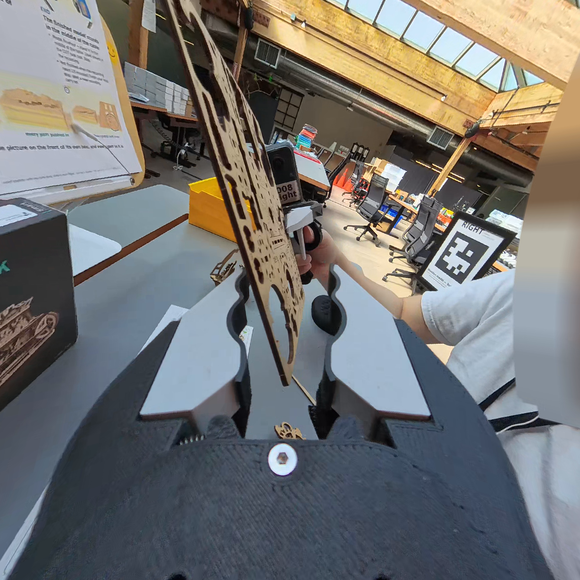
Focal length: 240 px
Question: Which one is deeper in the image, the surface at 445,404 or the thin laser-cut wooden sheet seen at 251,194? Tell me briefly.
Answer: the thin laser-cut wooden sheet seen at 251,194

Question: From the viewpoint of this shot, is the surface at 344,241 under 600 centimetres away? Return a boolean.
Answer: true

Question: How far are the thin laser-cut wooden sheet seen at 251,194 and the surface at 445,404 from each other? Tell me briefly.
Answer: roughly 12.3 centimetres

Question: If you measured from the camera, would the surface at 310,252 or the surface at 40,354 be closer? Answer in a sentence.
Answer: The surface at 40,354 sits closer.

